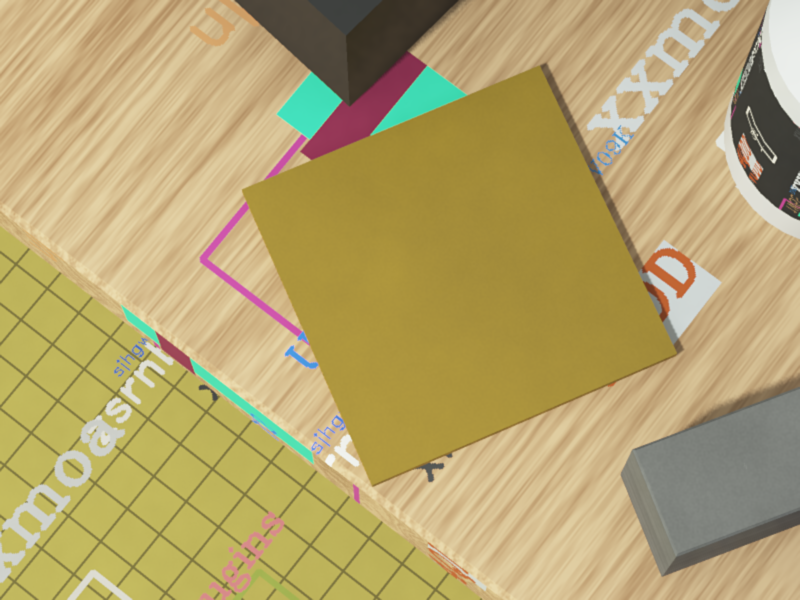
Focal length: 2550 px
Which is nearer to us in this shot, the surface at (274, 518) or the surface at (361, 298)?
The surface at (361, 298)

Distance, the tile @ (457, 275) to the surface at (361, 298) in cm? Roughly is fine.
3 cm

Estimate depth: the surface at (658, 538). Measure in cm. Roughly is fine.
66 cm

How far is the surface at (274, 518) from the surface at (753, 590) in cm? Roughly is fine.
64 cm

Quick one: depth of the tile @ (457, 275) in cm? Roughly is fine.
70 cm

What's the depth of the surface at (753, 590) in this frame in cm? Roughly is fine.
68 cm

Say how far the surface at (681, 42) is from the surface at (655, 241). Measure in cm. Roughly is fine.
6 cm

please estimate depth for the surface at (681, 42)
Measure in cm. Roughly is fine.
72 cm

